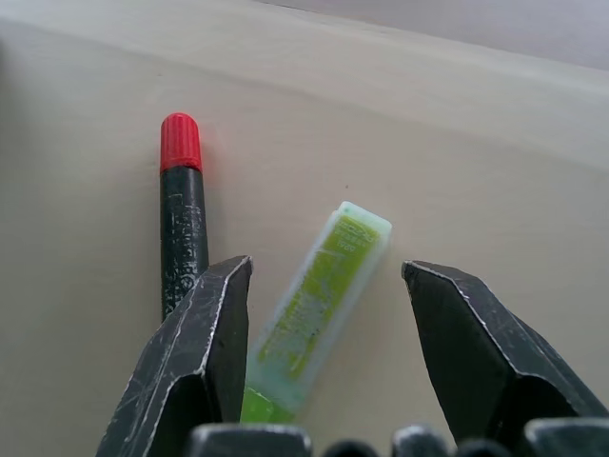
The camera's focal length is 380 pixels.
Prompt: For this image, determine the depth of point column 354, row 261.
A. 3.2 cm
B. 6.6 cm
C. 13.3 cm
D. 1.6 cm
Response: C

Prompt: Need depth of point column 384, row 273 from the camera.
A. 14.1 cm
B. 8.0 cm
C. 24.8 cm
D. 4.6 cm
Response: A

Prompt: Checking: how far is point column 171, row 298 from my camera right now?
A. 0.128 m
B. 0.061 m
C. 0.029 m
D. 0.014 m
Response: A

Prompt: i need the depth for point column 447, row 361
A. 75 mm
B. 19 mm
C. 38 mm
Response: A

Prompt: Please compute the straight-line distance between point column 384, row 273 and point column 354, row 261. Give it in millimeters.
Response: 16 mm

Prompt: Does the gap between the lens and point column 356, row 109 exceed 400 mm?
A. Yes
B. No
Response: B

